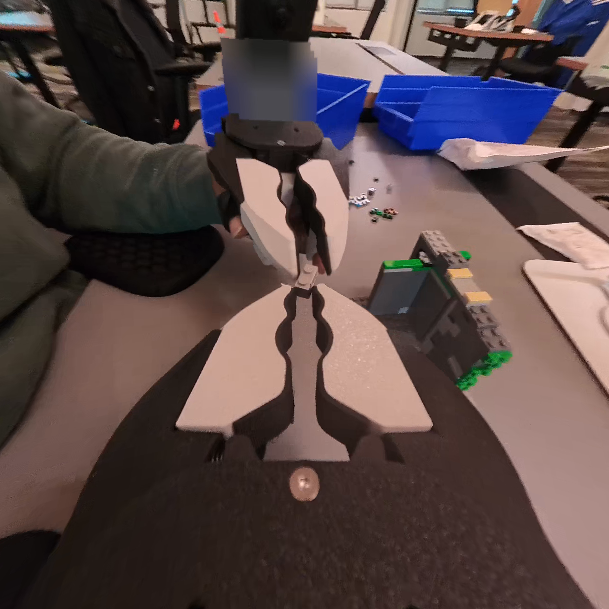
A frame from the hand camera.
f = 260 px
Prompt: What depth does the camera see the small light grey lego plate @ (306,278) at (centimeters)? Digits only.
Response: 14.1

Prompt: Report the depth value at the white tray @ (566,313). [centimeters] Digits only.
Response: 27.3

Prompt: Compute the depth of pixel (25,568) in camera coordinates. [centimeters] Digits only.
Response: 13.2

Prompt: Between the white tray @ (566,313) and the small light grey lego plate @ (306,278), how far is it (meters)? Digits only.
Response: 0.311

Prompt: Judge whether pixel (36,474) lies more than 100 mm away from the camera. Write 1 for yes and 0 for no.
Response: 1

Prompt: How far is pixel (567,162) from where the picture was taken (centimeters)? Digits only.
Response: 246.6

